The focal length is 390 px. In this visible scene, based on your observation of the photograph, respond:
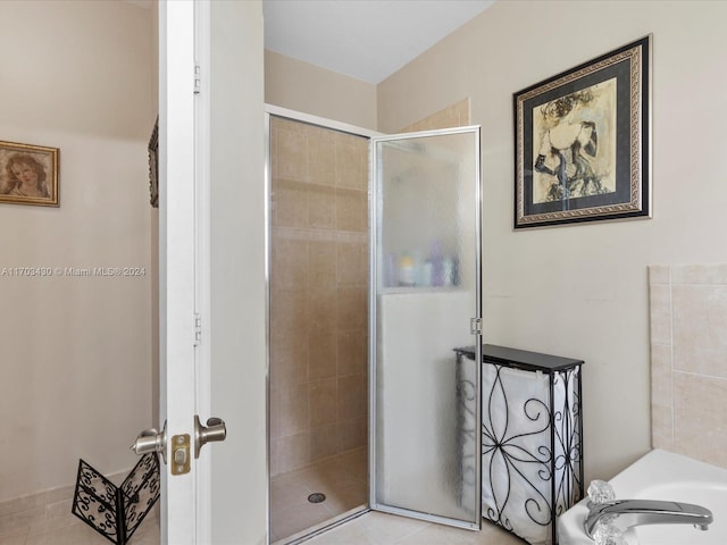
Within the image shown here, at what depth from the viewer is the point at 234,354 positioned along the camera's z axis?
1209mm

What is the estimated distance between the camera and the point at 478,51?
210cm

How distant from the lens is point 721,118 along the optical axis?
1289mm

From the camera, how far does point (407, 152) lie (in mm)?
1893

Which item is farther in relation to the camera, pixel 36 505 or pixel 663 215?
pixel 36 505

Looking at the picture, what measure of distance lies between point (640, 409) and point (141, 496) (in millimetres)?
2287

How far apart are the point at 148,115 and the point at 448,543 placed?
268 cm

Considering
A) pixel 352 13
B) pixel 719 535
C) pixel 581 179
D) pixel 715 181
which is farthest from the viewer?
pixel 352 13

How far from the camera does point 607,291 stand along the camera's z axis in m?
1.60

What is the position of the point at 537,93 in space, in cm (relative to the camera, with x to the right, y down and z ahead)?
(81, -84, 181)

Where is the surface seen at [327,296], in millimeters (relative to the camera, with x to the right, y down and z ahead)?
(-238, 163, 2584)

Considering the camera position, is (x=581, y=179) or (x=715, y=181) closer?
(x=715, y=181)

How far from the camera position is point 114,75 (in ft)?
7.04

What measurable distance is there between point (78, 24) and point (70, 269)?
1.29 meters

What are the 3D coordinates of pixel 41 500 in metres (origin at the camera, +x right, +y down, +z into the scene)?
(-1.60, 1.13, 1.92)

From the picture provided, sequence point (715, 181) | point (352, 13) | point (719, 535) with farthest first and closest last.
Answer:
point (352, 13)
point (715, 181)
point (719, 535)

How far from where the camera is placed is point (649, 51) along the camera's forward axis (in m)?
1.45

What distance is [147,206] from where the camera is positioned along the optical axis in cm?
221

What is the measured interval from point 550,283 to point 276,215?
1534 millimetres

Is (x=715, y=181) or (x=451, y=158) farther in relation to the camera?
(x=451, y=158)

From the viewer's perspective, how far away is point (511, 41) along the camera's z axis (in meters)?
1.93

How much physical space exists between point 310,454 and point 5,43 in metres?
2.75

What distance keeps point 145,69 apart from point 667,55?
8.27 ft
